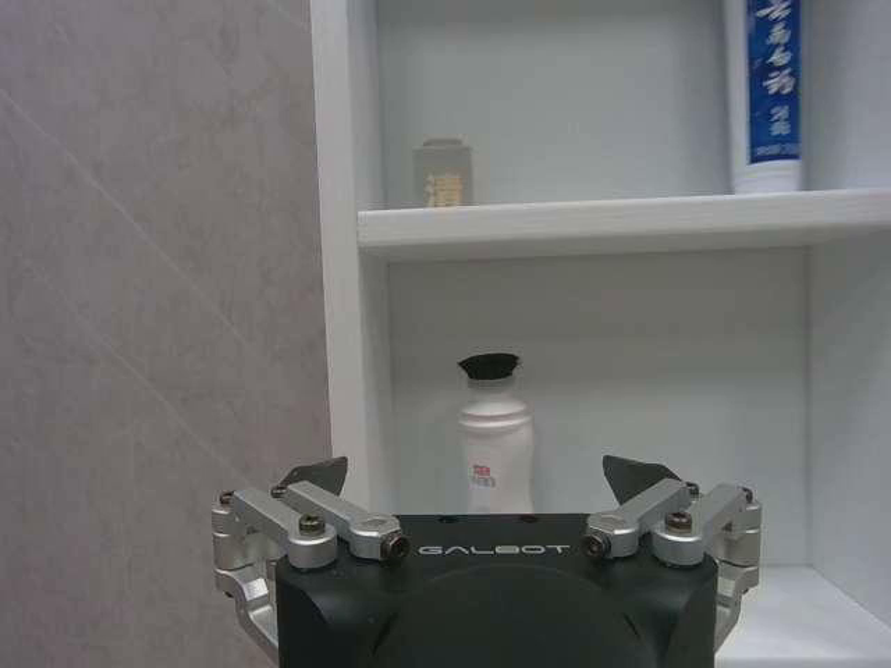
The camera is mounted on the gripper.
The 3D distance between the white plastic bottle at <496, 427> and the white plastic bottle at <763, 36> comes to 255 mm.
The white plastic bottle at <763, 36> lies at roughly 293 mm from the camera.
